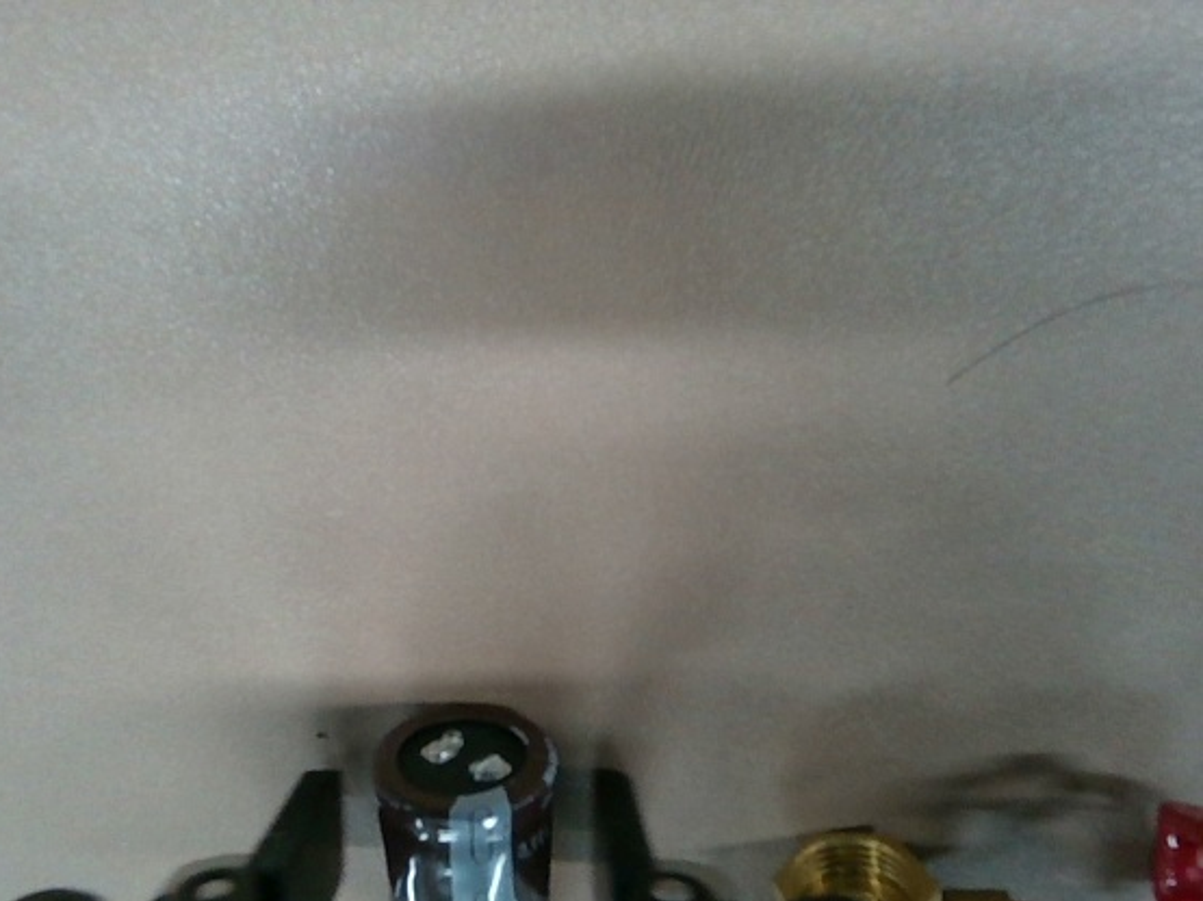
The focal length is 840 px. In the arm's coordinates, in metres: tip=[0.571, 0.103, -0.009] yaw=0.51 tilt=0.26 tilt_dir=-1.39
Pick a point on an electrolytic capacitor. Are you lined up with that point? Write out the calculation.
Electrolytic capacitor: at (462, 869)
Going straight down, the gripper lands at: (463, 846)
Offset right in the picture ~ 0.005 m
Offset up in the picture ~ 0.021 m, ignoring height (the point only appears below the landing spot because of the viewpoint)
Picture right, in the arm's axes = (cos(yaw), sin(yaw)) = (cos(0.51), sin(0.51)) = (0.873, 0.488)
Picture up, in the arm's axes = (-sin(yaw), cos(yaw)) = (-0.488, 0.873)
Move = offset right * picture right + offset up * picture up = 0.005 * (0.873, 0.488) + 0.021 * (-0.488, 0.873) = (-0.006, 0.021) m
Goal = tip + move = (0.571, 0.103) + (-0.006, 0.021) = (0.565, 0.124) m
Distance to move = sqrt((-0.006)**2 + 0.021**2) = 0.022 m
Lined up (within 0.02 m)? 0.022 >= 0.02, so no
